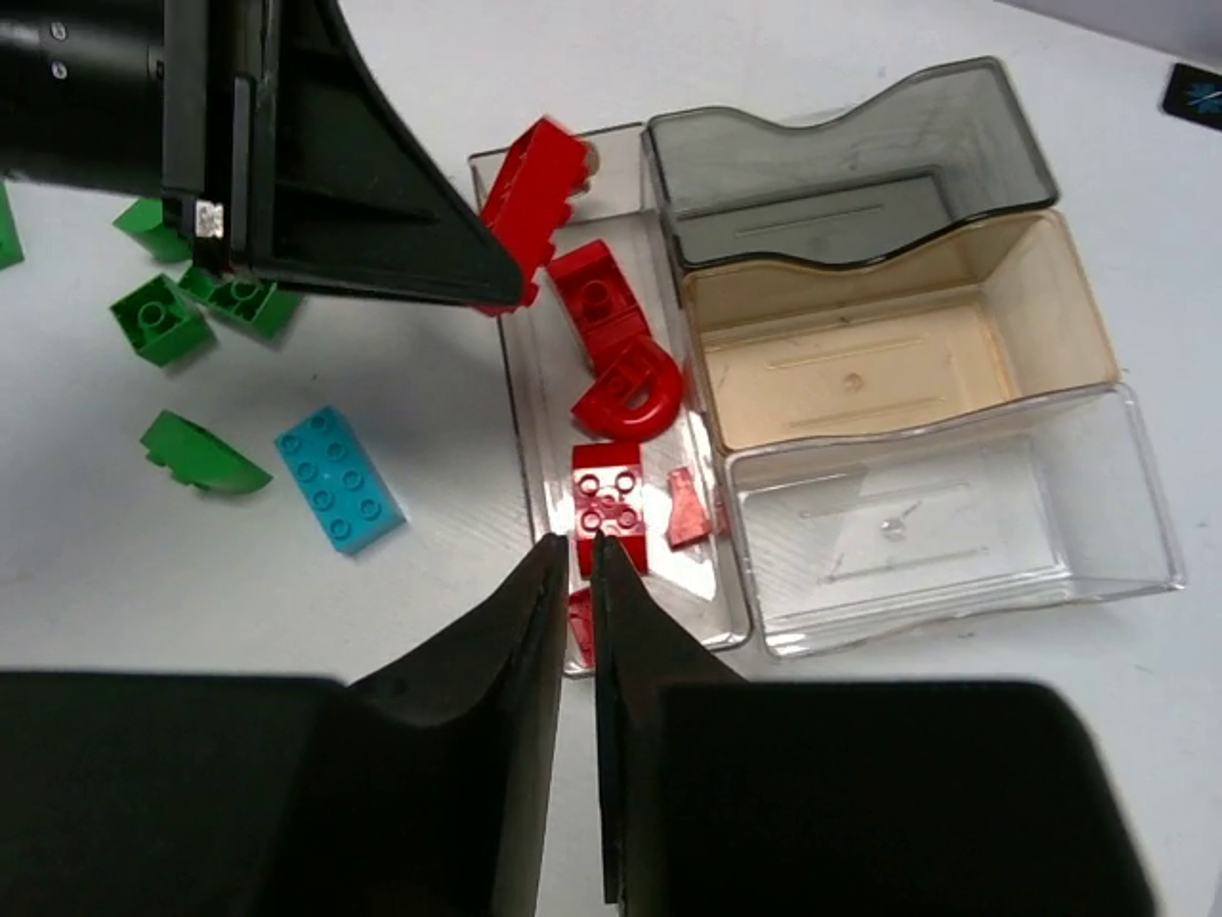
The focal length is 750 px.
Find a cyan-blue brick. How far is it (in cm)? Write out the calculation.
Pixel: (338, 478)
Edge pixels: (301, 420), (374, 541)
Size in the image = √((374 - 301)² + (541 - 420)²) = 141 px
Real size ≈ 6.7 cm
Depth = focal length · real size / size in the image = 750 · 6.7 / 141 = 35.6 cm
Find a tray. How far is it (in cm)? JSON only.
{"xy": [953, 507], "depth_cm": 34.5}
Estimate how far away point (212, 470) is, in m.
0.335
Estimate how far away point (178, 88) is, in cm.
18.2
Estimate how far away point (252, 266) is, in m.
0.197
